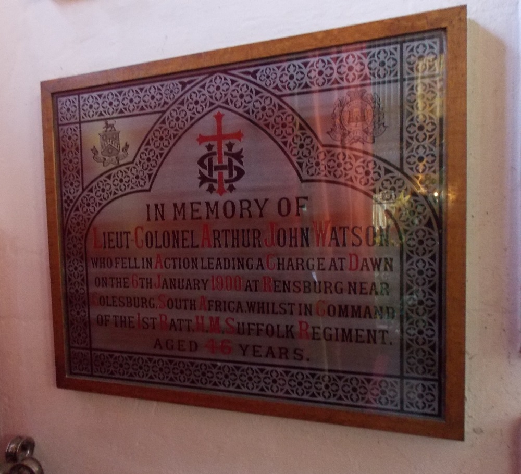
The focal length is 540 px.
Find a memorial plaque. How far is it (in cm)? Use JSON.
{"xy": [270, 226], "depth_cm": 103.8}
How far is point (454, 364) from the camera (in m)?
0.95
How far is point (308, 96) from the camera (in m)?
1.00
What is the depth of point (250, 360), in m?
1.06
